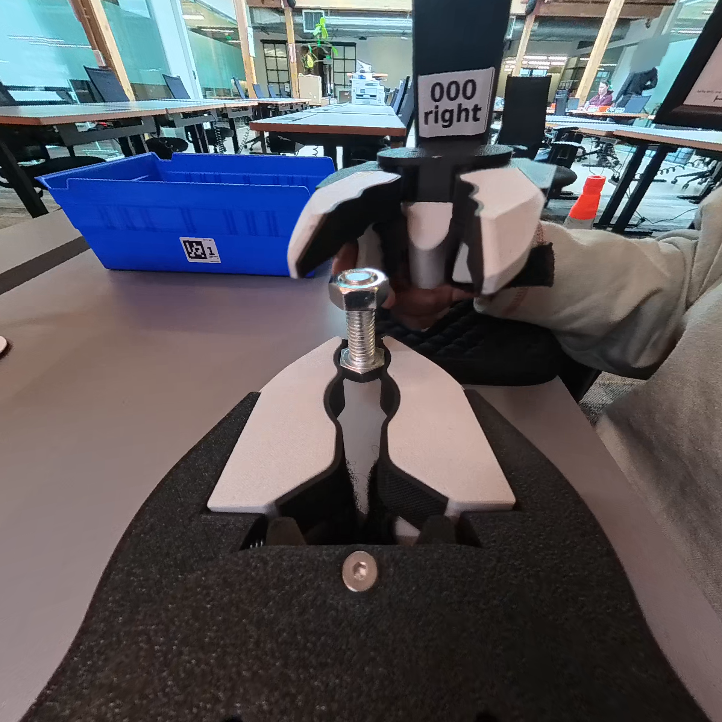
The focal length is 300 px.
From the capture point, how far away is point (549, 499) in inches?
2.52

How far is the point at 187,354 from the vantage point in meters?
0.263

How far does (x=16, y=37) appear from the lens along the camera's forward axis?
135.13 inches

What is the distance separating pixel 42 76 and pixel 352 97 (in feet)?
13.175

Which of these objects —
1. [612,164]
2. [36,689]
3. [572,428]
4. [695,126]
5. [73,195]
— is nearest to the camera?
[36,689]

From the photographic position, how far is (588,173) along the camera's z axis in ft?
12.066

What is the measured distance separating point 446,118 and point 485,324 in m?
0.157

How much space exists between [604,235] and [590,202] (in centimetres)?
145.7

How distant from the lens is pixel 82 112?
1772 mm

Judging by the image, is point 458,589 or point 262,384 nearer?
point 458,589

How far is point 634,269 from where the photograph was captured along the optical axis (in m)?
0.228

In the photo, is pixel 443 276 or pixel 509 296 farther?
pixel 509 296

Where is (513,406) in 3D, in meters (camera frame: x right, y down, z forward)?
(0.113, 0.034, 0.225)

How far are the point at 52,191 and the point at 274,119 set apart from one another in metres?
1.768

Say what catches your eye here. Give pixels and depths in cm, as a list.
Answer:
- bolt [358, 312]: 9.4 cm
- grey table [117, 371]: 24.4 cm
- blue bin [195, 219]: 33.0 cm
- orange cone [586, 199]: 130.5 cm

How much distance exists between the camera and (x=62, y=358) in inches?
10.00

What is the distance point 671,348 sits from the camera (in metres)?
0.244

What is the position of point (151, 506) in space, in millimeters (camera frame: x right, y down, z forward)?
(-44, 31, 64)
